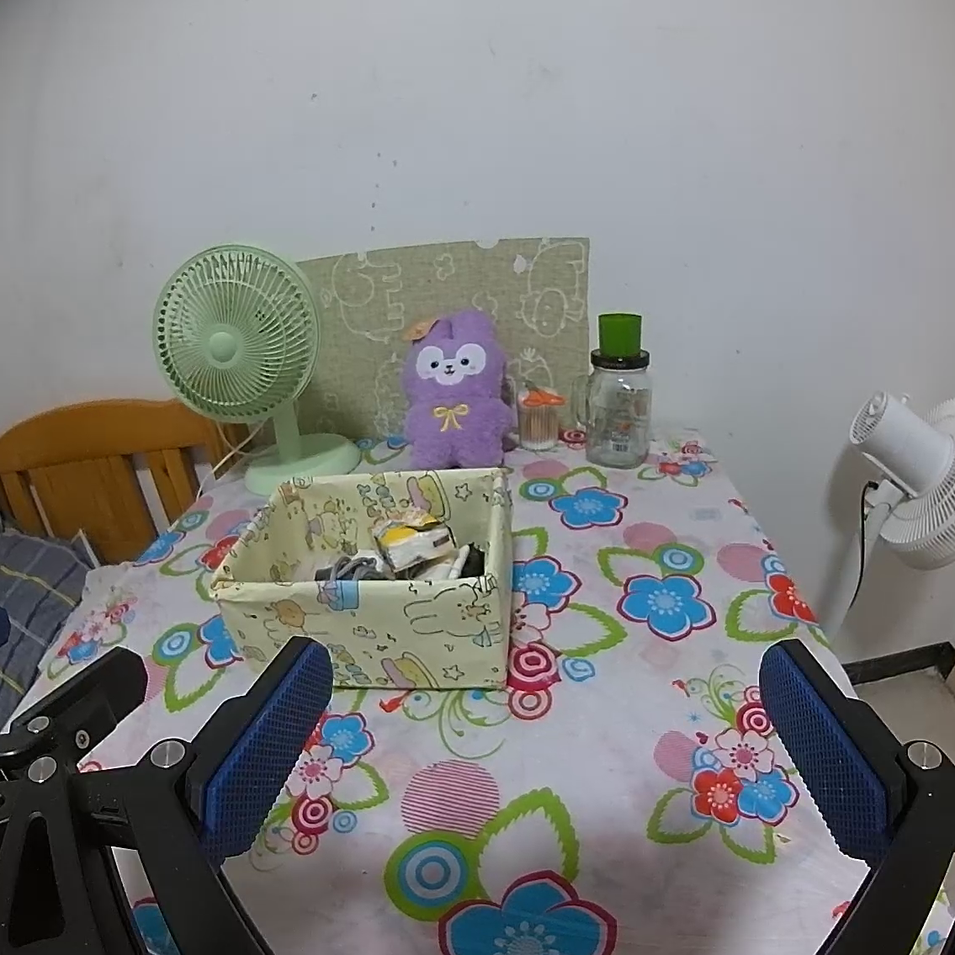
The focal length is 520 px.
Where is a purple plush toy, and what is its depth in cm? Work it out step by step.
Position in the image: (457, 421)
Edge pixels: (405, 392), (502, 386)
Apparent size = √((502 - 405)² + (392 - 386)²) = 97 px
Actual size ≈ 12.8 cm
Depth = focal length · actual size / apparent size = 520 · 12.8 / 97 = 68.6 cm
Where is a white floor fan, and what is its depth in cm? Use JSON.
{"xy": [948, 463], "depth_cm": 59.8}
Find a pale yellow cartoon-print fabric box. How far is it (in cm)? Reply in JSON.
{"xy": [401, 634], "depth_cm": 30.8}
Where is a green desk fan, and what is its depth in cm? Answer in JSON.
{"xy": [237, 322], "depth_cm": 47.7}
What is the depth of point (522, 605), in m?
0.427
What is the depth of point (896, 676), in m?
1.142
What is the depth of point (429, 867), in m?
0.223
